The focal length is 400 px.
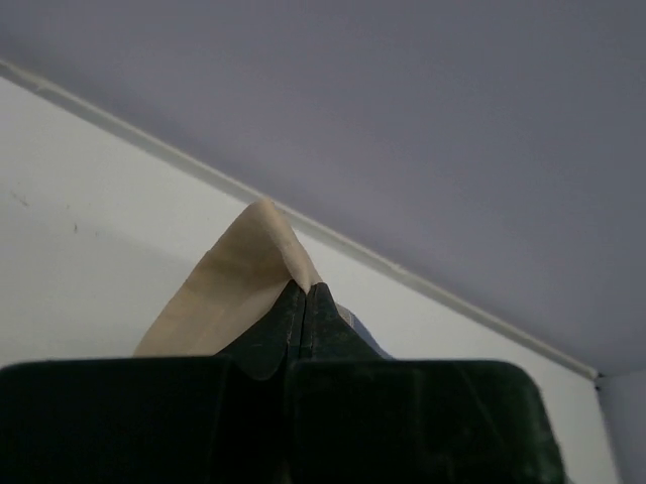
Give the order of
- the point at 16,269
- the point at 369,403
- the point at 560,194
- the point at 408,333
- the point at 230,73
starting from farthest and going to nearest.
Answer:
the point at 408,333
the point at 560,194
the point at 230,73
the point at 16,269
the point at 369,403

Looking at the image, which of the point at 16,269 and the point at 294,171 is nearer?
the point at 16,269

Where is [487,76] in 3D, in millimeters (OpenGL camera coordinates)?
(157, 168, -383)

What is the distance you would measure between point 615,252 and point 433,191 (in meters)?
0.273

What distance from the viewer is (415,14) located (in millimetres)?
351

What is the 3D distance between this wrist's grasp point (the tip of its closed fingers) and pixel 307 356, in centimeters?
6.9

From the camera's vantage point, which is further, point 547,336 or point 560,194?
point 547,336

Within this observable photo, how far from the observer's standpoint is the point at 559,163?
1.455 feet

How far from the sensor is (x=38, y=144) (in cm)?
44.0

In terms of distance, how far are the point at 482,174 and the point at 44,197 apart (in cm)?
49.2

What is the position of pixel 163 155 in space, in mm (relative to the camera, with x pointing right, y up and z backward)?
(-216, 122, -522)

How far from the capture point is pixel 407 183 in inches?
19.73

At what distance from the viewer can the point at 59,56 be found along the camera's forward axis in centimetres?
44.2

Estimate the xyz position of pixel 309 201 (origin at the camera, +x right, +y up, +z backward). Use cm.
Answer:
(-2.3, 6.5, -55.4)

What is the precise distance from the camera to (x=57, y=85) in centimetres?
47.0

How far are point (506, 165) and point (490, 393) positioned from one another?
1.578 ft

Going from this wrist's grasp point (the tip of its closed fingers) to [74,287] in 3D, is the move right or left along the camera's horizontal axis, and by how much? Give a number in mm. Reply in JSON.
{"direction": "left", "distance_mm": 243}

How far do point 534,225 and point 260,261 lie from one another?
0.470 m

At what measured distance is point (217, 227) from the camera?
1.682ft

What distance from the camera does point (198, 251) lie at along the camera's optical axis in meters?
0.480

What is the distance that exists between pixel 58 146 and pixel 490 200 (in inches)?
20.64

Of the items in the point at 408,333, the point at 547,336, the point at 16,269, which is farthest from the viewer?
the point at 547,336

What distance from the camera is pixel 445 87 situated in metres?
0.398

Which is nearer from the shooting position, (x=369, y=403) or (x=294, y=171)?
(x=369, y=403)

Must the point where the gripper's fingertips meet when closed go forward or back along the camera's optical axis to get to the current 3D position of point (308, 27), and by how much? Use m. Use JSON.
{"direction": "forward", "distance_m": 0.226}

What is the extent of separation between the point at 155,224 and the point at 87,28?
8.52 inches

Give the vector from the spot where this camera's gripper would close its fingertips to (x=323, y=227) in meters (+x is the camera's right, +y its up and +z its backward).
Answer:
(0.002, 0.047, -0.442)
